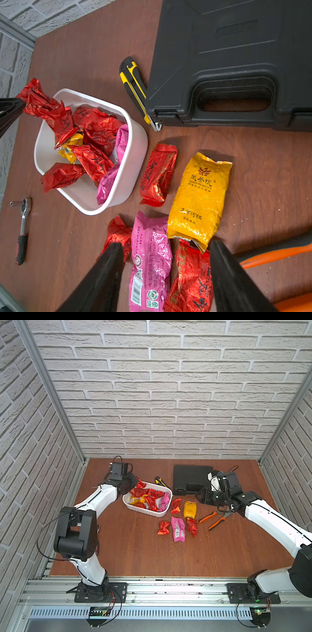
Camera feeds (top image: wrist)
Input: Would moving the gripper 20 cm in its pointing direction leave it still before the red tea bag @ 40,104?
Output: Yes.
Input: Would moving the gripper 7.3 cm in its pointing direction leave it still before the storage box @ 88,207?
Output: Yes.
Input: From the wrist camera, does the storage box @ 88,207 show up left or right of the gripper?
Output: Left, no doubt.
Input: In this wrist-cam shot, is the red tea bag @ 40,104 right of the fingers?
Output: No.
